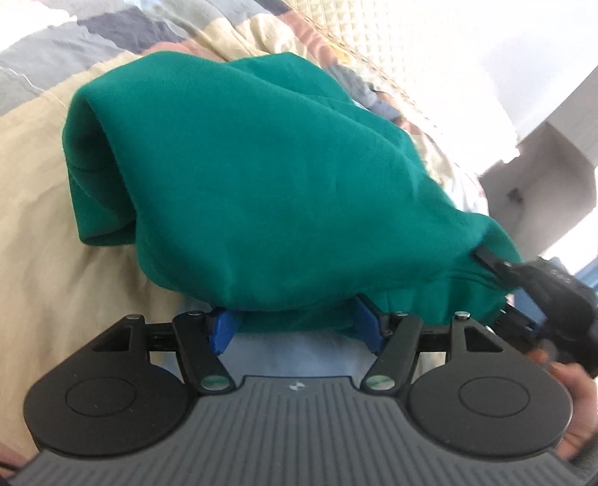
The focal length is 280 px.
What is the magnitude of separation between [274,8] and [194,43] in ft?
1.258

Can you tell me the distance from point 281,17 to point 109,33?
0.546 meters

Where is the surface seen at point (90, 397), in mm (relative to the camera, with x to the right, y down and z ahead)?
(-50, 39, 45)

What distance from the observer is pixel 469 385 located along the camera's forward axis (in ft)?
0.175

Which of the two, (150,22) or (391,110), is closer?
(150,22)

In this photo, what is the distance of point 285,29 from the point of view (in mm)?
636

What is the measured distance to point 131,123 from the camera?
0.246 feet

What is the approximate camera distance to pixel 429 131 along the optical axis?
45.51 inches

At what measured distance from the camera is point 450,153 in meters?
1.229

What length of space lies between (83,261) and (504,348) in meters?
0.214

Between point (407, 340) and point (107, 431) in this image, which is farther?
point (407, 340)

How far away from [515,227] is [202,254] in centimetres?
190.2

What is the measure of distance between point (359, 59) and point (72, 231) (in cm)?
114.2

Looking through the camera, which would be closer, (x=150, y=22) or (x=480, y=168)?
(x=150, y=22)

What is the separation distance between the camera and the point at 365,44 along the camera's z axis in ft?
2.967

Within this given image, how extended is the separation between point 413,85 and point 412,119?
16.1cm

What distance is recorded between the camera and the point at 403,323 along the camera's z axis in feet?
0.300

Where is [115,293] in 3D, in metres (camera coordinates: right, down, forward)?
(-0.114, 0.036, 0.145)

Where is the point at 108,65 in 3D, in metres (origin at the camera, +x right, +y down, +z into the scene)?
(-0.243, -0.217, 0.245)

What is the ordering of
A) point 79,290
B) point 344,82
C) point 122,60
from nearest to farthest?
point 79,290 < point 122,60 < point 344,82

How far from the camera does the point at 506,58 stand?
35.75 inches

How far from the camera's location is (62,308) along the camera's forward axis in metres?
0.115

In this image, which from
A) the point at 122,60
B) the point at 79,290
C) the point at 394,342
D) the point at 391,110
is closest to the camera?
the point at 394,342
